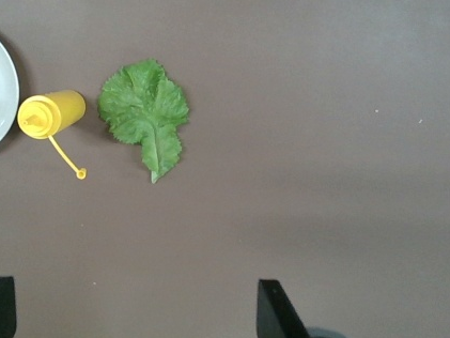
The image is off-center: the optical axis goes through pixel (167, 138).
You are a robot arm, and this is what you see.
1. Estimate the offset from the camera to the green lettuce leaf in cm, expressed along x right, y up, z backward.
(-3.5, 4.6, -56.9)
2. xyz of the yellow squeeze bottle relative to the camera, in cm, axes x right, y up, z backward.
(-12.9, 2.5, -43.4)
